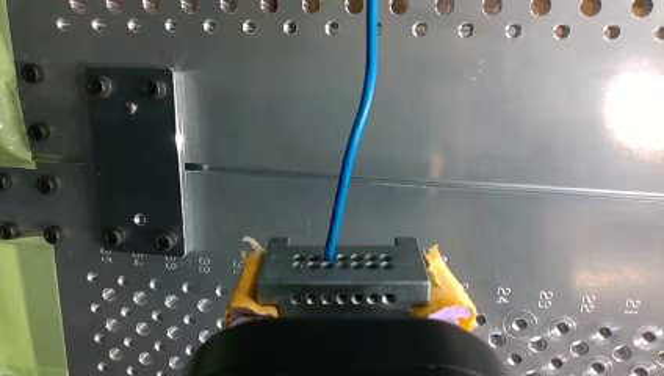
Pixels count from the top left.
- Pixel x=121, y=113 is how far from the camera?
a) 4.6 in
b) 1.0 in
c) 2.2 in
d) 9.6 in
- d
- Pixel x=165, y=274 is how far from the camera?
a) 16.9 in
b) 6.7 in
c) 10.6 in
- c
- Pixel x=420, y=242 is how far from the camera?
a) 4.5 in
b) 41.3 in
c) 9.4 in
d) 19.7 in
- c
